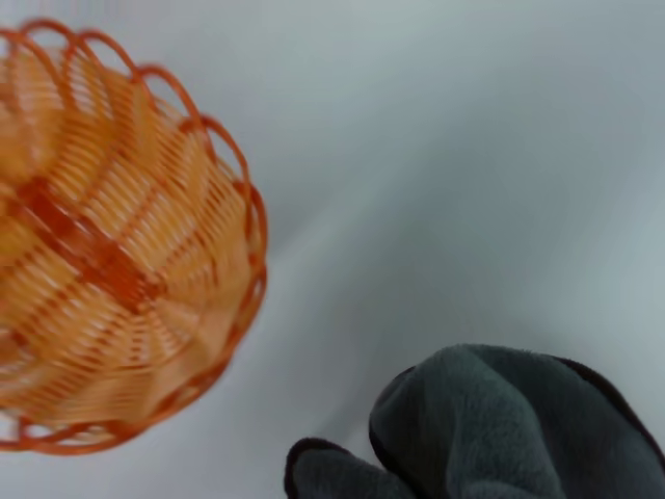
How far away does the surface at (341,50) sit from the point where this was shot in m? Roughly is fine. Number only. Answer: 0.37
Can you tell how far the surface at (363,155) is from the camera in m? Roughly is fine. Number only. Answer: 0.37
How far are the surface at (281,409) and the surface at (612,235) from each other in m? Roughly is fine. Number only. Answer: 0.21
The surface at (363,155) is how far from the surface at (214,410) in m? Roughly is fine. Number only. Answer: 0.17
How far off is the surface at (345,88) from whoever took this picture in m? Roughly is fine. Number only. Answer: 0.37
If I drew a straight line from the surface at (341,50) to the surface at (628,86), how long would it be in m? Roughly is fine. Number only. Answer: 0.16
